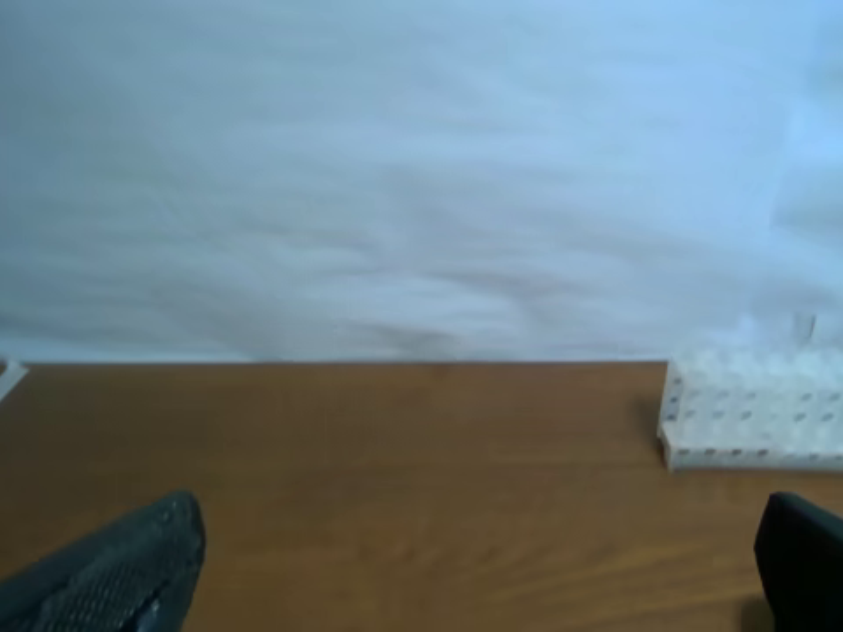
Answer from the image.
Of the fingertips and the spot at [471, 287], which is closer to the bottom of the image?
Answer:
The fingertips are nearer the bottom of the image than the spot at [471, 287].
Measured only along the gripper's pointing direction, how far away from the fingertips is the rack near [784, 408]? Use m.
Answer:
Roughly 0.314 m ahead of the tips.
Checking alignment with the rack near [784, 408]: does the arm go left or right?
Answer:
Easy: right.
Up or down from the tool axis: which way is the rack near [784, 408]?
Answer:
The gripper should go down.
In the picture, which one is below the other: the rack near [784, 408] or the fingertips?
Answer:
In the picture, the fingertips are below the rack near [784, 408].
